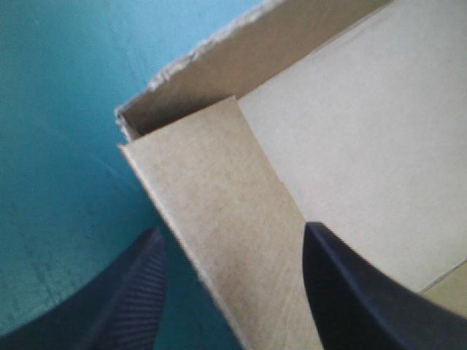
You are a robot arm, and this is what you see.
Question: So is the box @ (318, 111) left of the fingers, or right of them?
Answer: right

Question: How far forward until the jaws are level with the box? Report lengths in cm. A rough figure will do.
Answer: 14 cm

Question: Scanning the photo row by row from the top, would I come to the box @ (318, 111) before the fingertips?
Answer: yes

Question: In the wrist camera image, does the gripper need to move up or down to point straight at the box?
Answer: up

